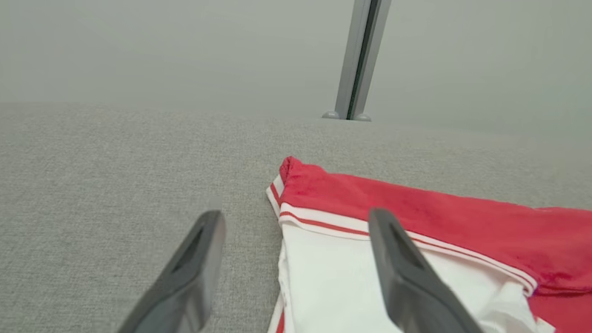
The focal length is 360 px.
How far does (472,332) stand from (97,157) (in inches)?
12.46

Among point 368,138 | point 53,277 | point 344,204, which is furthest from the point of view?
point 368,138

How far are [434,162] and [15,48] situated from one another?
0.75 m

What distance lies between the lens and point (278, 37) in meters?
0.70

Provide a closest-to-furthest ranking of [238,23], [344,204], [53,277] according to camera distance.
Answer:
[53,277]
[344,204]
[238,23]

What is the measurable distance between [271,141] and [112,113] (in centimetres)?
18.2

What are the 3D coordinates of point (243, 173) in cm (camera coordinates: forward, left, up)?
(30.2, 4.3, -0.6)

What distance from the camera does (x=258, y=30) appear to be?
691 millimetres

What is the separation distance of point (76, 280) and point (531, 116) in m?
0.93

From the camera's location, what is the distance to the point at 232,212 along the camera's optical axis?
0.843 feet

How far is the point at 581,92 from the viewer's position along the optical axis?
2.593 ft

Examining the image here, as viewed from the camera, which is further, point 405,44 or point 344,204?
point 405,44

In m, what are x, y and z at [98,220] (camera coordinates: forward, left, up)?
(0.239, 0.130, -0.036)

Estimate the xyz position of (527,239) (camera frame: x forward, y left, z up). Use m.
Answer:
(0.239, -0.159, -0.050)

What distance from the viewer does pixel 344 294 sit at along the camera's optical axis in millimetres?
193

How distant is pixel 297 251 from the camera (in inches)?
8.36

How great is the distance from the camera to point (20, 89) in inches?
27.84

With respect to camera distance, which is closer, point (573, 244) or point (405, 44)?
point (573, 244)

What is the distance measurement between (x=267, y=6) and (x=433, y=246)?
576mm

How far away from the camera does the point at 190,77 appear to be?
2.382ft

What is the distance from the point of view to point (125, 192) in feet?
0.87

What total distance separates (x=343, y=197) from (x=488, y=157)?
223 mm
